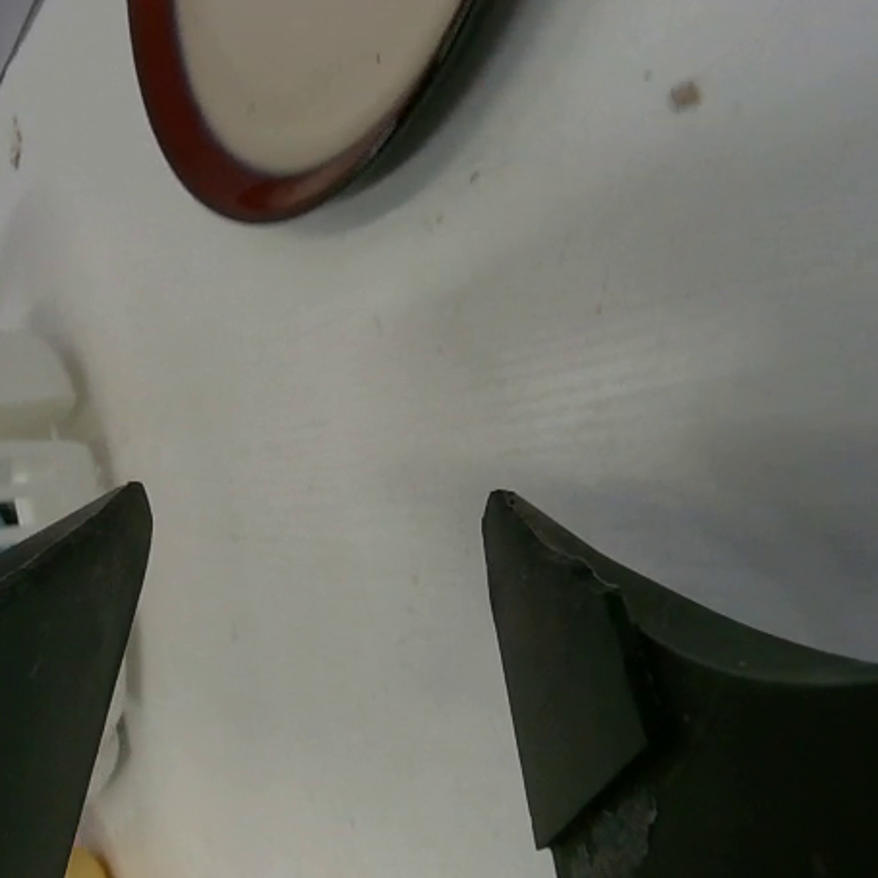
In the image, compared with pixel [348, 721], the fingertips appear higher.
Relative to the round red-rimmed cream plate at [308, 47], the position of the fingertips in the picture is lower.
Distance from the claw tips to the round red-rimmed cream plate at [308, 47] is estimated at 16cm.
